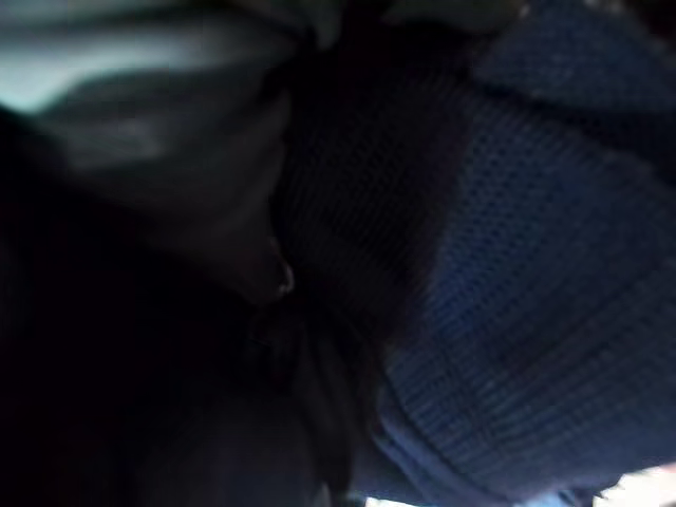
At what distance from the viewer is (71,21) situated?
0.227 feet

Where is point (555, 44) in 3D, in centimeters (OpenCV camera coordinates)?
(4.8, -4.7, 6.9)

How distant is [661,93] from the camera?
0.064 metres

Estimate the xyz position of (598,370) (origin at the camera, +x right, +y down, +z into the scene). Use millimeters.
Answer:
(62, 23, 75)

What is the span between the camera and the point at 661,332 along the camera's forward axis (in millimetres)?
66

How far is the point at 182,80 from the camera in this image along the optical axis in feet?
0.232

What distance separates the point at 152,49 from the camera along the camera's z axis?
0.235 ft

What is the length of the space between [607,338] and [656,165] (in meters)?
0.037

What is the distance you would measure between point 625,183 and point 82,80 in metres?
0.124

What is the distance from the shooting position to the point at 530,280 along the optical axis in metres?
0.079

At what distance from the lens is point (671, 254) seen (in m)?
0.064

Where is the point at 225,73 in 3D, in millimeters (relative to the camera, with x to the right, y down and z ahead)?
(-19, -38, 65)

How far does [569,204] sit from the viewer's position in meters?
0.075

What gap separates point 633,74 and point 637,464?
0.086 m

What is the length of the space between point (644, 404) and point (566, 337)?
0.064ft

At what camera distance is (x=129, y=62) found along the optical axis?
77mm

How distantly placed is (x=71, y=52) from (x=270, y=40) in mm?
45

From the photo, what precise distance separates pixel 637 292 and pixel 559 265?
1.5 cm
